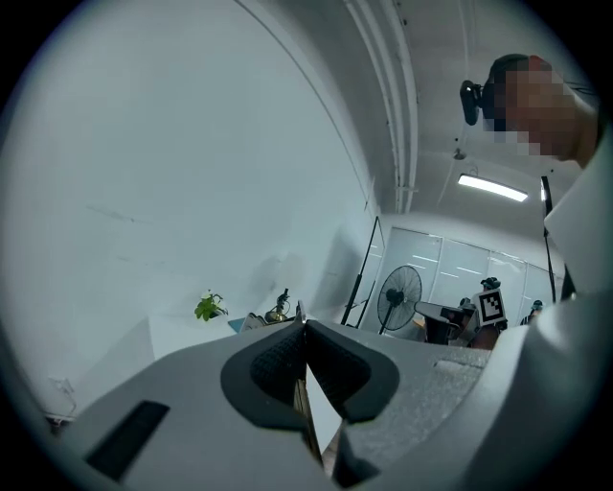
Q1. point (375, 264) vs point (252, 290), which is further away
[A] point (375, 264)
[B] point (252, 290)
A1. A

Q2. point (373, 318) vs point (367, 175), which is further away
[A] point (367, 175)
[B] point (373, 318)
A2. B

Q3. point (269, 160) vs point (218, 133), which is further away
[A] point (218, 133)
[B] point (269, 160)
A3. B

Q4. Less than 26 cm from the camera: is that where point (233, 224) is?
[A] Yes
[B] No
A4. B

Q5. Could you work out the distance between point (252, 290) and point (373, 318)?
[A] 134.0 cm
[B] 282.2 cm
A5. B

